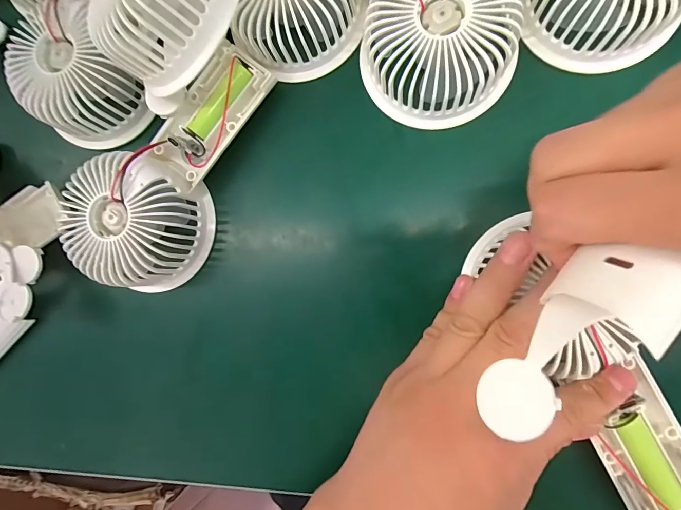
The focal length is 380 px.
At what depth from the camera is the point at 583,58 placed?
205mm

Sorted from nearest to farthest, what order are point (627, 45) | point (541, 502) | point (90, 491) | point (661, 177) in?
point (661, 177) < point (627, 45) < point (541, 502) < point (90, 491)

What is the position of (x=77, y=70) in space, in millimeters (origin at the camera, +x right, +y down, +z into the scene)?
(-153, -108, 222)

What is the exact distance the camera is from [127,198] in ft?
0.712

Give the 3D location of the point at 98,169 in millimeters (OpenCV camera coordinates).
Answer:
(-140, -49, 220)

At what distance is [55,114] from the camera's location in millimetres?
238

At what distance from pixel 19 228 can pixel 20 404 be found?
0.392 ft

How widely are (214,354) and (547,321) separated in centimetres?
21.0

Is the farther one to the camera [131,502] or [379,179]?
[131,502]

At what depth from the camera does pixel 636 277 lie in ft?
0.390

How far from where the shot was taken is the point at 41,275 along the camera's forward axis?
0.247 meters

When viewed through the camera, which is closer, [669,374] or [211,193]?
[211,193]

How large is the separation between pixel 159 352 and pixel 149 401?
0.110 feet

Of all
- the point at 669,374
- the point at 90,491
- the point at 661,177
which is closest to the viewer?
the point at 661,177

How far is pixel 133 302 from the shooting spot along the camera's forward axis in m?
0.259

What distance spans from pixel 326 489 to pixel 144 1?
27.2 centimetres

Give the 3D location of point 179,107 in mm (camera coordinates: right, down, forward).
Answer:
(-98, -90, 232)

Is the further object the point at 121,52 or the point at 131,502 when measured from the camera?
the point at 131,502

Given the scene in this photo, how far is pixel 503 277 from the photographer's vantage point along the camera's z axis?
0.563 feet

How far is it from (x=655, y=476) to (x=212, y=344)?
257 millimetres

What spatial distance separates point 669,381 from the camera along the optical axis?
429mm

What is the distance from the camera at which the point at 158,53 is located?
0.721ft
